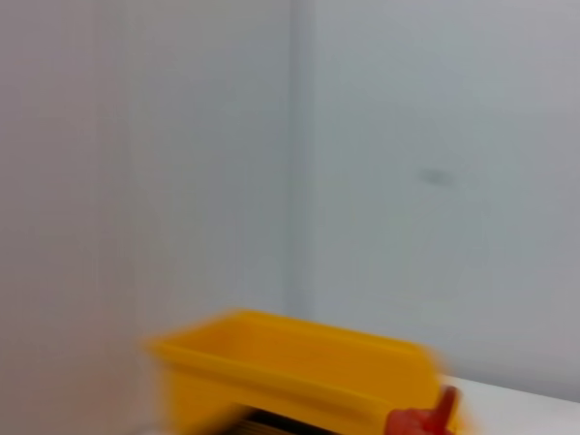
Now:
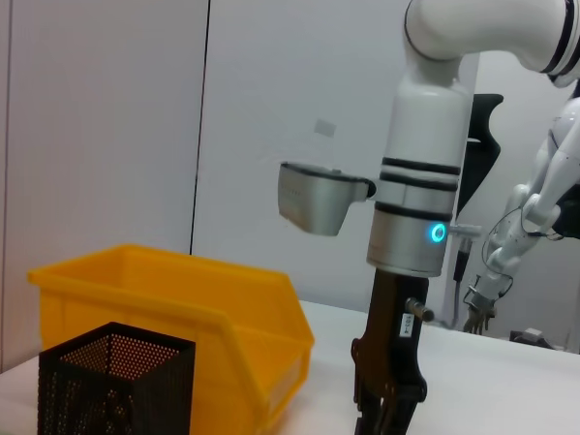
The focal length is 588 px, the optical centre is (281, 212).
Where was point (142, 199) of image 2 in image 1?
[259, 260]
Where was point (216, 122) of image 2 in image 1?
[331, 178]
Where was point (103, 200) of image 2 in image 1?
[221, 262]
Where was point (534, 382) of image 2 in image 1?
out of view
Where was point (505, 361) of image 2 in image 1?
out of view
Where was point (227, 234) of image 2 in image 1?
[345, 297]
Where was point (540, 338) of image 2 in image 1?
out of view
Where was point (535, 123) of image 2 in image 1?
out of view
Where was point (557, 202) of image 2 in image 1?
out of view
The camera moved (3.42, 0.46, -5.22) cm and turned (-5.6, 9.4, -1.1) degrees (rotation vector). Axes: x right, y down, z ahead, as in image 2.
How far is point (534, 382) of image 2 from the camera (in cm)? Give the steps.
Match in image 1: out of view, so can't triangulate
Depth ~ 66.9 cm
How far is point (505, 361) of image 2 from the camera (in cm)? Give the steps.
Match in image 1: out of view, so can't triangulate
Depth ~ 72.2 cm
